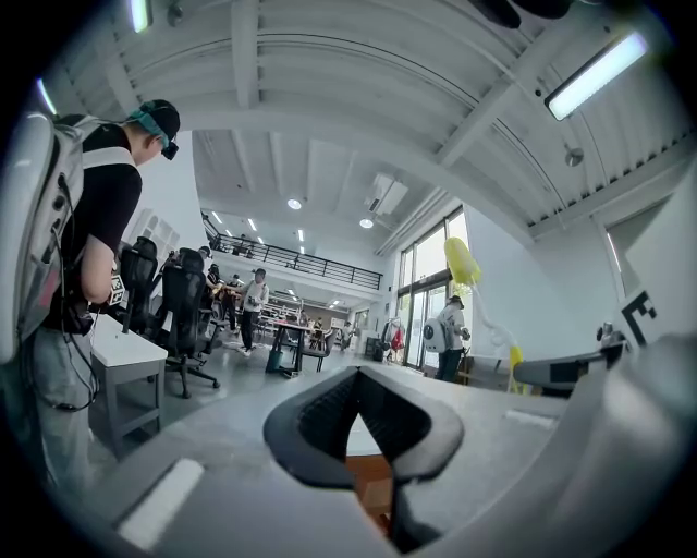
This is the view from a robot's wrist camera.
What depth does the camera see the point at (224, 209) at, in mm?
5777 mm.

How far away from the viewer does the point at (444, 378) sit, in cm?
172.1 cm.

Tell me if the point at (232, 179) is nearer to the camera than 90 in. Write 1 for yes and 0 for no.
0

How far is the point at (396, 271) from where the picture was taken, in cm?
617.8 cm.

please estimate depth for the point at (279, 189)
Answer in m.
5.875 m.

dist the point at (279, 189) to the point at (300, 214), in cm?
136.3 cm.

